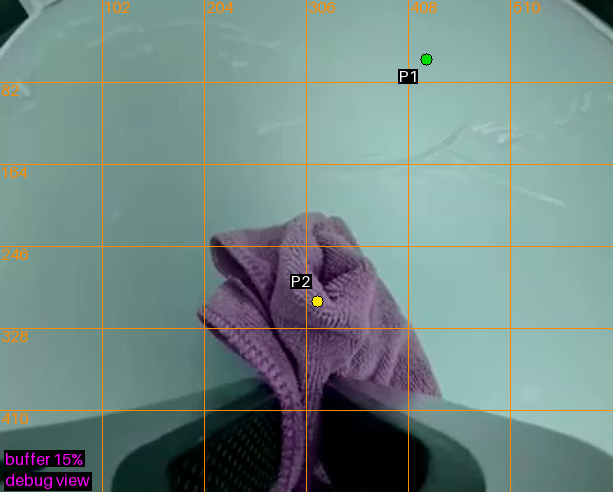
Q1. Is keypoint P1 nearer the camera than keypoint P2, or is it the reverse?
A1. Keypoint P2

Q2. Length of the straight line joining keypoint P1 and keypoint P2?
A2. 0.236 meters

